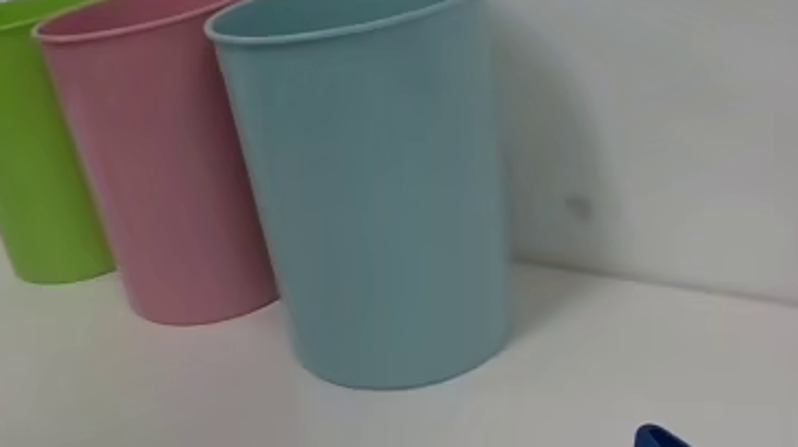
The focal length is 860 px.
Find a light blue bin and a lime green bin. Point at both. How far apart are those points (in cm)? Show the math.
Light blue bin: pixel (367, 168), depth ~ 45.4 cm
Lime green bin: pixel (18, 127), depth ~ 68.4 cm
Gap in the image plane ~ 26.7 cm
Depth gap = 68.4 - 45.4 = 23.0 cm
Straight-line distance = sqrt(gap in the image plane**2 + depth gap**2) = sqrt(26.7**2 + 23.0**2) = 35.2 cm
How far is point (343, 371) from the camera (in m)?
0.525
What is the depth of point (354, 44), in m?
0.422
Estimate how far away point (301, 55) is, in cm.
43.1
